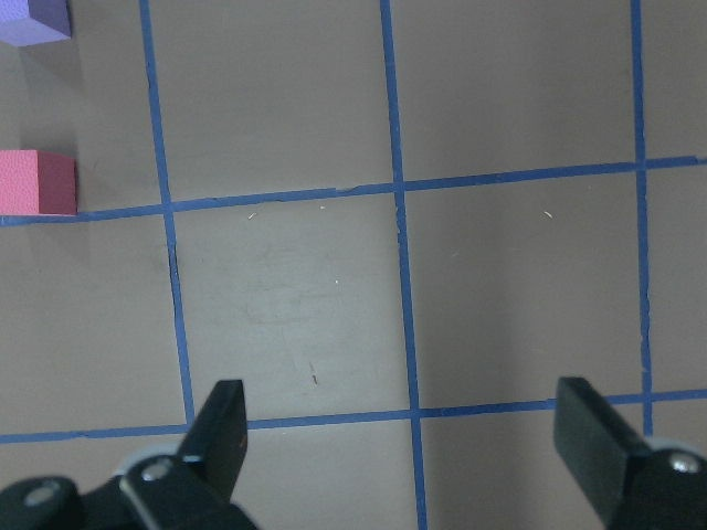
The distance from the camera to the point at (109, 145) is 528 millimetres.
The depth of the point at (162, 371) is 553 millimetres.
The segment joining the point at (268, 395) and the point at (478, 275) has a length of 255 millimetres.
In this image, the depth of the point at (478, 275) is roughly 528 millimetres.
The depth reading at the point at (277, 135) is 521 millimetres.
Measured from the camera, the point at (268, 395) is 551 millimetres away.
